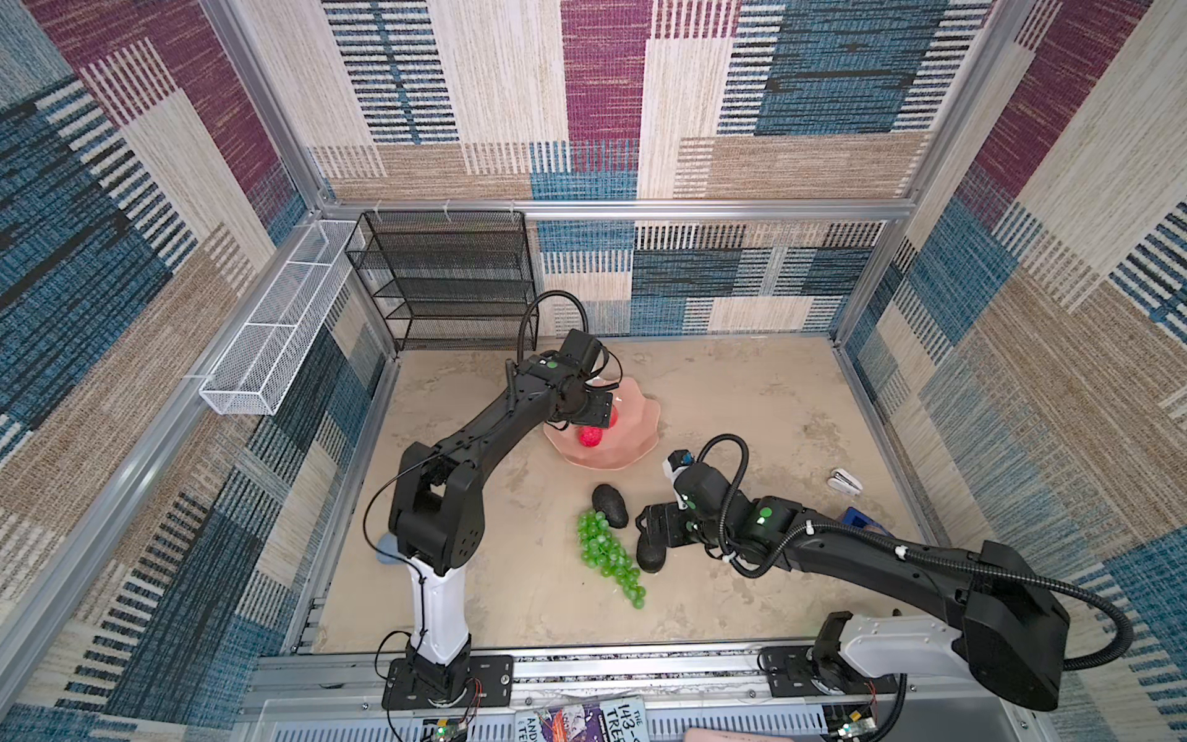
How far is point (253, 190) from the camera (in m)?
0.788
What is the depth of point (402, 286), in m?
1.110
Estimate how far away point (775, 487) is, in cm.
96.4
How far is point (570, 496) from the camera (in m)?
0.936
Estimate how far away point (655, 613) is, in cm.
81.8
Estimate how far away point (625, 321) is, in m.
1.229
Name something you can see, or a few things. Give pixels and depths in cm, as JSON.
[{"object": "green fake grape bunch", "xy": [599, 548], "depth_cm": 84.2}, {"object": "black wire shelf rack", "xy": [434, 281], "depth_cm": 112.4}]
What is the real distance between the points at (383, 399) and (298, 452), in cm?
28.6
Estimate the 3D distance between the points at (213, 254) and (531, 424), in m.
0.550
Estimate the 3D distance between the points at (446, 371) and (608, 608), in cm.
68.5
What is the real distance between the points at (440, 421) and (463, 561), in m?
0.587
